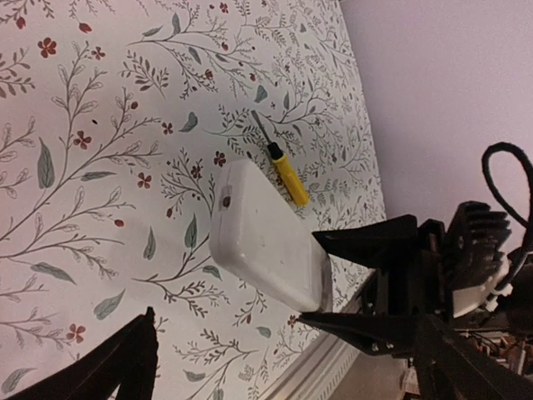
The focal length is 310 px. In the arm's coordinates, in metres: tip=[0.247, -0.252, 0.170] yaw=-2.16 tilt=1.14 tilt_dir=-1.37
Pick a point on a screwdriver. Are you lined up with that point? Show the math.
Screwdriver: pixel (288, 175)
Spot straight below the gripper: (93, 285)
Offset right in the picture ≈ 0.227 m
Offset up in the picture ≈ 0.131 m
Picture right, in the arm's axes = (cos(yaw), sin(yaw)) = (cos(-2.16), sin(-2.16)) = (-0.556, -0.831)
Picture up, in the arm's axes = (-sin(yaw), cos(yaw)) = (0.831, -0.556)
Move = offset right * picture right + offset up * picture up = 0.227 * (-0.556, -0.831) + 0.131 * (0.831, -0.556) = (-0.017, -0.261) m
New position = tip + move = (0.247, -0.252) + (-0.017, -0.261) = (0.230, -0.513) m
Distance to move = sqrt((-0.017)^2 + (-0.261)^2) = 0.262 m
Lined up (within 0.02 m)? 0.262 >= 0.02, so no
